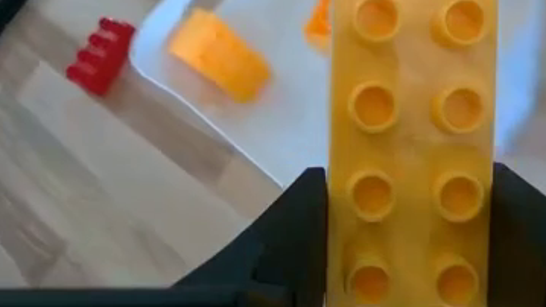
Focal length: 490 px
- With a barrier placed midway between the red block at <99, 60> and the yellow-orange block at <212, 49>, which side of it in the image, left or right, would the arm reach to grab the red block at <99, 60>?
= left
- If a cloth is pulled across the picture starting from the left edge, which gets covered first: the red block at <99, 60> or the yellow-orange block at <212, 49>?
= the red block
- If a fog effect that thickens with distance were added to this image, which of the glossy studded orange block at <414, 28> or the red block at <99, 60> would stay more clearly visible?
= the glossy studded orange block
